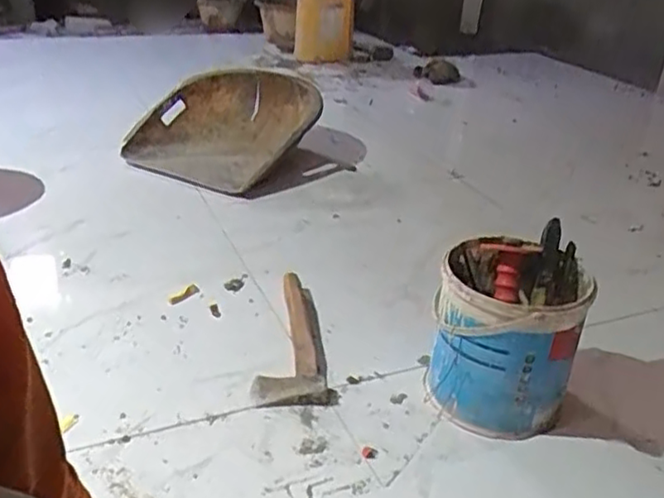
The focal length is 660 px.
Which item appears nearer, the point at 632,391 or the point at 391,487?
the point at 391,487

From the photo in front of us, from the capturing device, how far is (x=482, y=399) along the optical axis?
81.5 cm

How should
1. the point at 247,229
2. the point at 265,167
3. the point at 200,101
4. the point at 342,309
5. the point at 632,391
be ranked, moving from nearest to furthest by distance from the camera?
1. the point at 632,391
2. the point at 342,309
3. the point at 247,229
4. the point at 265,167
5. the point at 200,101

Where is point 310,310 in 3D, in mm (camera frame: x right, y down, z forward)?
(-33, 98, 1046)

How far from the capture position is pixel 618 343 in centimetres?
105.3

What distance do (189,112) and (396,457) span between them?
1441 millimetres

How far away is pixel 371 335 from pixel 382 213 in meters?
0.290

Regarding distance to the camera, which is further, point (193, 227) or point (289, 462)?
point (193, 227)

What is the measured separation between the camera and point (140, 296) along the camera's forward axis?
108.5cm

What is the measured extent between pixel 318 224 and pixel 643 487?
0.835m

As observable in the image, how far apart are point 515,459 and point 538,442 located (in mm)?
47

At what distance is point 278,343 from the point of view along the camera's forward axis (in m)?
0.963

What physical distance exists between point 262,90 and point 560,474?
151.8 centimetres

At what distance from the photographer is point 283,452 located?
0.780m

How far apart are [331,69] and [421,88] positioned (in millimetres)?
386

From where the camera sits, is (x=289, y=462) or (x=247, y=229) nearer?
(x=289, y=462)

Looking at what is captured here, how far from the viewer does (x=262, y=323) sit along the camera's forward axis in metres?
1.018

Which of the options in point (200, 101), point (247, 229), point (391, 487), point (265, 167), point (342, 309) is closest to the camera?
point (391, 487)

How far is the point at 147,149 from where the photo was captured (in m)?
1.719

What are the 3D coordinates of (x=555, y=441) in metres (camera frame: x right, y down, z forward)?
(0.277, 0.239, 0.818)

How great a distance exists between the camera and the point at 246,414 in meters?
0.827

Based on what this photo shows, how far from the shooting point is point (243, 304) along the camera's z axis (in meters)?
1.091

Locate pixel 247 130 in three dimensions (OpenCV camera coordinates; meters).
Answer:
(-0.243, -0.344, 1.910)
